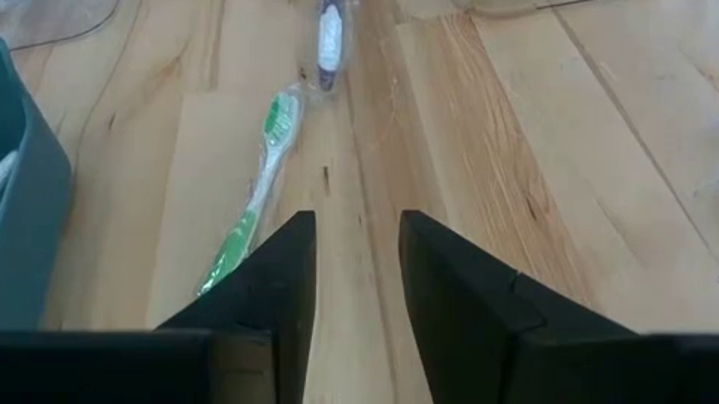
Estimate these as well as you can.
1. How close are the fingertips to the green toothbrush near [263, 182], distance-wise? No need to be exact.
It's 5 inches.
